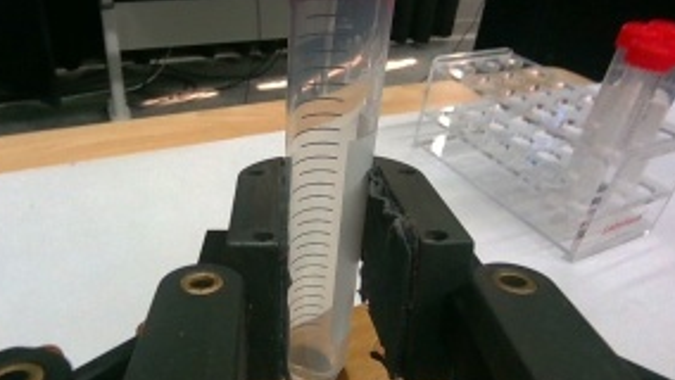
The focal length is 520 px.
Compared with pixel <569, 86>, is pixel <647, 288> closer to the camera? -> Yes
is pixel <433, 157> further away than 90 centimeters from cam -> No
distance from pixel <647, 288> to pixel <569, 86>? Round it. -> 15 centimeters
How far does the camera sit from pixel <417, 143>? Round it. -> 43 centimeters
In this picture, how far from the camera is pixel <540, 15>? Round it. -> 143 centimeters
